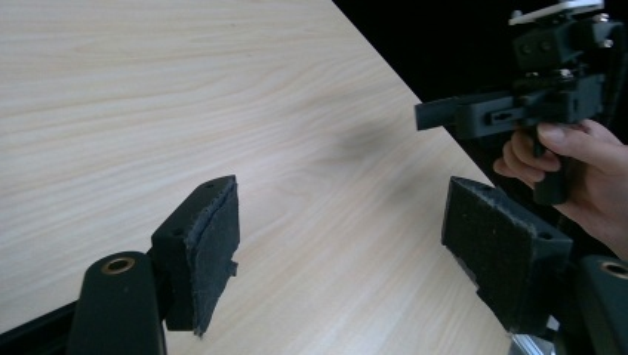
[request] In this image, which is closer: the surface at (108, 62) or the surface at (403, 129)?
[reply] the surface at (108, 62)
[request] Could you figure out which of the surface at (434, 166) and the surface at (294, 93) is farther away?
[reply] It would be the surface at (434, 166).
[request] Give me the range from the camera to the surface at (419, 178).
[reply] The camera is 15.1 inches from the surface at (419, 178).
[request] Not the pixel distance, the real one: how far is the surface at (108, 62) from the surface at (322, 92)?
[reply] Best guess: 8.3 inches.
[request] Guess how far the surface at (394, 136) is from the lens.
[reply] Around 15.9 inches.
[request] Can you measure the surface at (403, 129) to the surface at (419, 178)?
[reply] Straight line: 3.1 inches.
